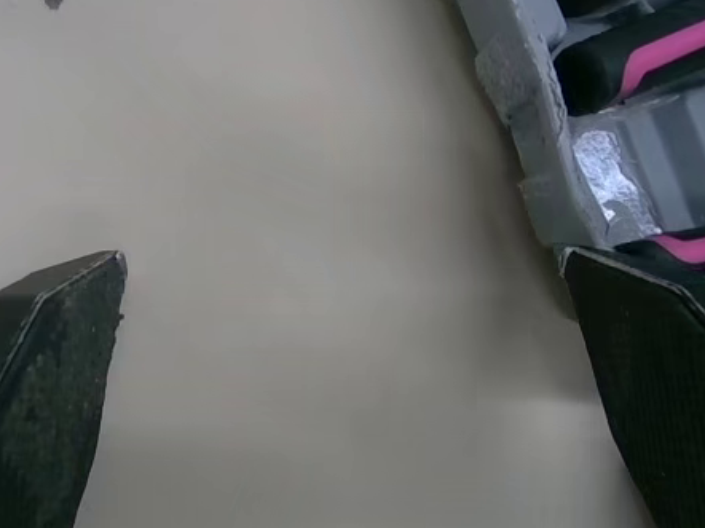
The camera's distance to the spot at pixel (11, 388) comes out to six centimetres.
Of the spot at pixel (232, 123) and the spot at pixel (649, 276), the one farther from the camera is the spot at pixel (232, 123).
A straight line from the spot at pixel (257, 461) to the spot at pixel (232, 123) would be six centimetres long.
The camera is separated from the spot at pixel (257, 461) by ten centimetres.
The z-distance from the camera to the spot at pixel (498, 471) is eleven centimetres.
